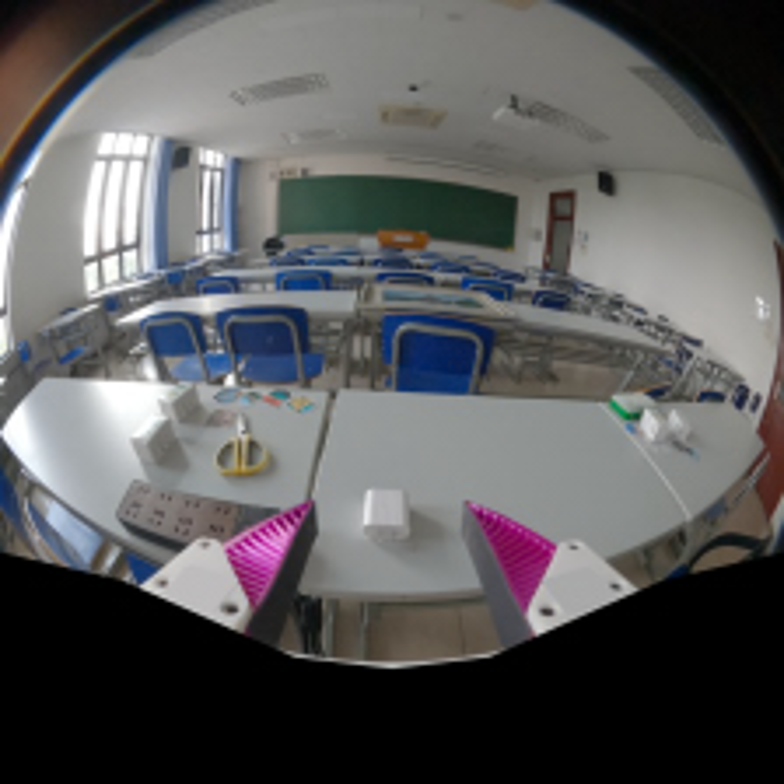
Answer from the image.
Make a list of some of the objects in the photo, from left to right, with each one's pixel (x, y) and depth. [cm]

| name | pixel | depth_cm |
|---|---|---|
| white box | [155, 435] | 35.7 |
| gray power strip | [162, 516] | 24.9 |
| blue chair | [169, 330] | 101.7 |
| white box | [176, 404] | 44.4 |
| blue chair | [211, 285] | 171.8 |
| yellow scissors | [239, 456] | 39.4 |
| blue chair | [264, 344] | 110.0 |
| blue chair | [302, 278] | 186.3 |
| green chalkboard | [330, 204] | 575.2 |
| white box | [386, 519] | 30.8 |
| orange wooden podium | [390, 239] | 508.9 |
| blue chair | [421, 351] | 104.1 |
| blue chair | [495, 288] | 187.9 |
| blue chair | [544, 299] | 189.1 |
| brown door | [561, 204] | 499.8 |
| black wall speaker | [607, 183] | 319.7 |

